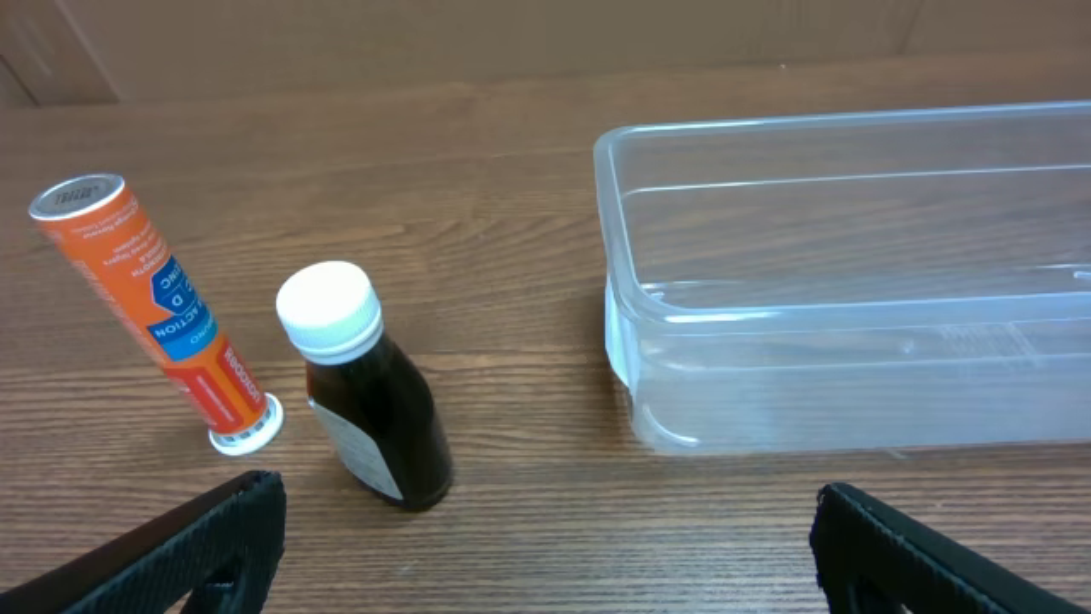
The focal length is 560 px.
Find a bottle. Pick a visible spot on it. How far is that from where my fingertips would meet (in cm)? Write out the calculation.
Where the fingertips would meet: at (542, 504), depth ~ 9.5 cm
Bottle: at (369, 393), depth ~ 18.9 cm
Ahead = object depth - fingertip depth = 18.9 - 9.5 = 9.4 cm
Right of the fingertips ~ -6.0 cm
Down from the fingertips ~ -0.5 cm
Distance = sqrt(ahead**2 + right**2 + down**2) = sqrt(9.4**2 + (-6.0)**2 + (-0.5)**2) = 11.2 cm
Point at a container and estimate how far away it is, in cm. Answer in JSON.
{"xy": [849, 249], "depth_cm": 32.1}
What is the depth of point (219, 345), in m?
0.23
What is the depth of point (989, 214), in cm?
30.0
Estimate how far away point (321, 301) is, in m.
0.17
